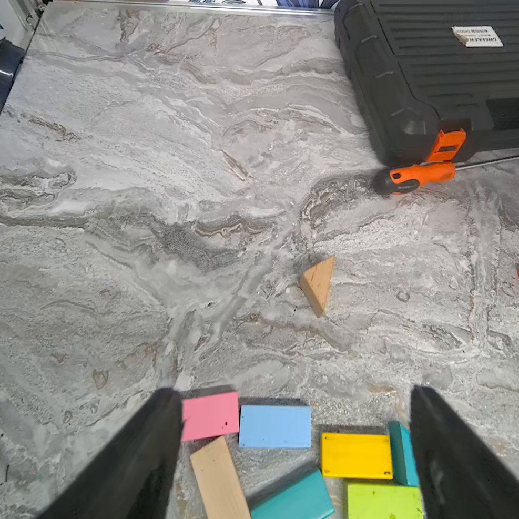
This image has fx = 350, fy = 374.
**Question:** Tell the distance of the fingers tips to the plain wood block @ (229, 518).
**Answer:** 24.9 cm.

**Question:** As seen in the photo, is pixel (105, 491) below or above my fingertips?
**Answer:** Below.

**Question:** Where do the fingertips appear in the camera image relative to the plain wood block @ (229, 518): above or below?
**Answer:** Above.

